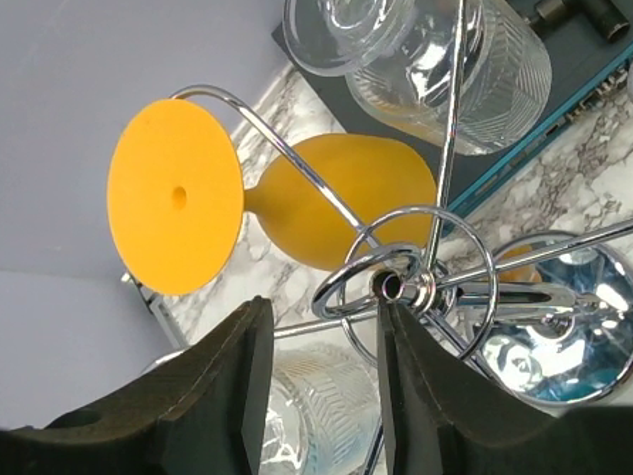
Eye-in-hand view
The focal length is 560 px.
### Tell me if pixel (98, 0) is beyond 800mm from the camera. Write 1 for yes and 0 for no.
0

### distance from camera to pixel (615, 116) in mm?
450mm

### Is pixel (95, 423) at a shallower depth than pixel (609, 274)? Write 1 for yes and 0 for no.
1

### Find the depth of pixel (503, 219). [mm]
488mm

